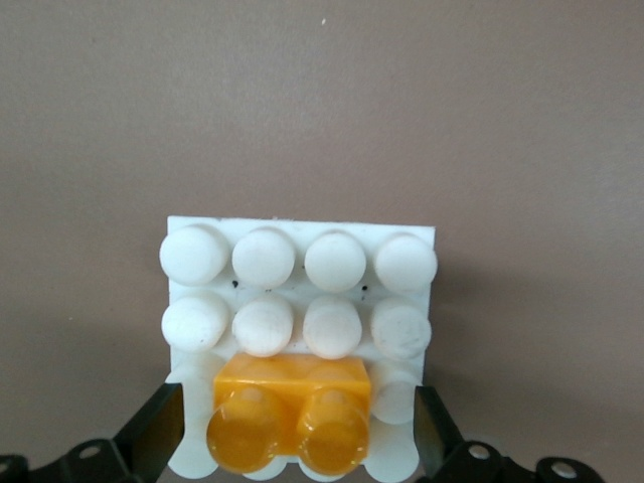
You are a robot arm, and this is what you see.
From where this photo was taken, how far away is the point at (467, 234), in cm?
Approx. 19.1 cm.
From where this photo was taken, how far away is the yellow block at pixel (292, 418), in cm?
Approx. 15.6 cm.
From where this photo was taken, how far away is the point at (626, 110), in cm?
Approx. 18.3 cm.
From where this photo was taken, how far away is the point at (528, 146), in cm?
Approx. 18.5 cm.
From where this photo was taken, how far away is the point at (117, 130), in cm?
Approx. 18.2 cm.
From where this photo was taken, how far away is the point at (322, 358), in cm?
Approx. 18.1 cm.
